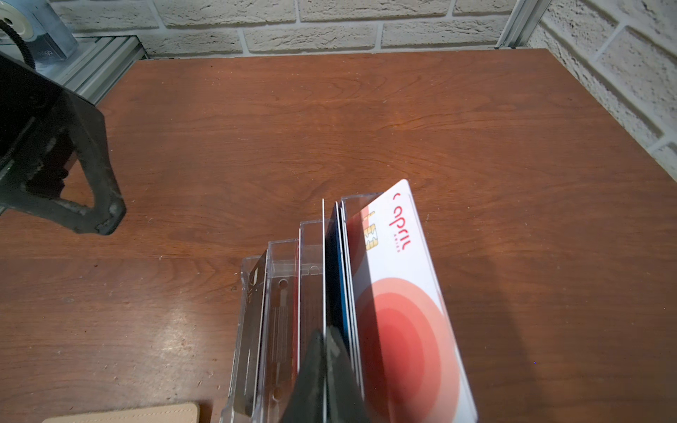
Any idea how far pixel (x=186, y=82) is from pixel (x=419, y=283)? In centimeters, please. I get 44.5 centimeters.
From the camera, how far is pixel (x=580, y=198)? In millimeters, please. Close to 239 millimeters.
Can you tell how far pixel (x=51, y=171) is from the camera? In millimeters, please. The camera is 132 millimeters from pixel (x=51, y=171).
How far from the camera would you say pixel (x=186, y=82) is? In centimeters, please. About 38.2 centimeters.
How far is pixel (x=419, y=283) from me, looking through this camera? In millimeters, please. Somewhere near 90 millimeters.
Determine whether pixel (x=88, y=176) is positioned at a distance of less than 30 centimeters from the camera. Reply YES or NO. YES.
